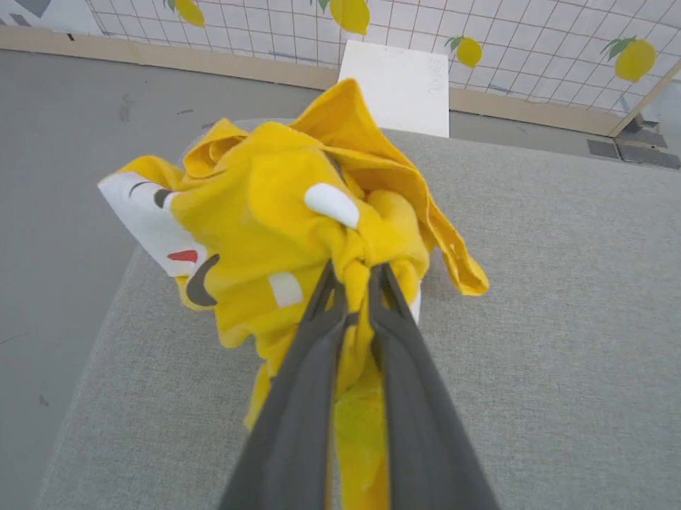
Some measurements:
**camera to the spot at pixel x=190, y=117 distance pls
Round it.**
79cm

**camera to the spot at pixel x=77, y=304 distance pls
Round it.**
60cm

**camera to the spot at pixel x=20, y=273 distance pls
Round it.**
62cm

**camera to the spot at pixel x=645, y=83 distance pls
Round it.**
70cm

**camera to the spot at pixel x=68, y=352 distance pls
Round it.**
57cm

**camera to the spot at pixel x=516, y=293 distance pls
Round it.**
25cm

